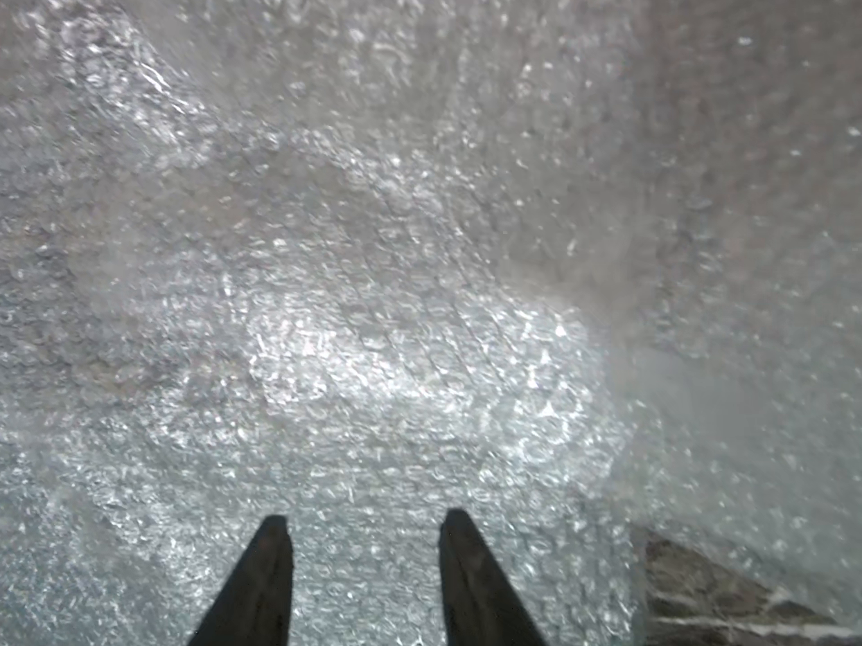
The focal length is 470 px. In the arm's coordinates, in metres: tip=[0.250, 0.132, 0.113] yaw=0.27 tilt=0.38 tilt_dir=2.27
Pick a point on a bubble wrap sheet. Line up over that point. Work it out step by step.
Bubble wrap sheet: pixel (143, 256)
Going straight down, the gripper lands at: (405, 380)
Offset right in the picture ≈ -0.113 m
Offset up in the picture ≈ 0.045 m
Picture right, in the arm's axes = (cos(yaw), sin(yaw)) = (cos(0.27), sin(0.27)) = (0.964, 0.267)
Picture up, in the arm's axes = (-sin(yaw), cos(yaw)) = (-0.267, 0.964)
Move = offset right × picture right + offset up × picture up = -0.113 × (0.964, 0.267) + 0.045 × (-0.267, 0.964) = (-0.121, 0.013) m
Goal = tip + move = (0.250, 0.132) + (-0.121, 0.013) = (0.129, 0.145) m
Length of the move = √((-0.121)² + 0.013²) = 0.122 m
Lined up before the move (within 0.02 m)? 0.122 ≥ 0.02, so no
